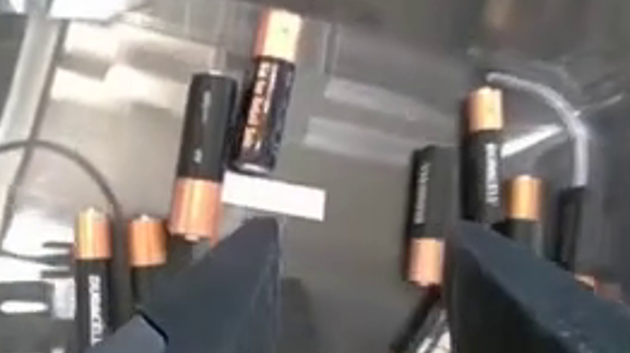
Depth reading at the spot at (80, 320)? About 21.8 centimetres
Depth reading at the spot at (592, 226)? About 26.0 centimetres
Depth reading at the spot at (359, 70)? About 24.6 centimetres
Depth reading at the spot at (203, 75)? About 22.8 centimetres
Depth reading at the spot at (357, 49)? About 24.7 centimetres
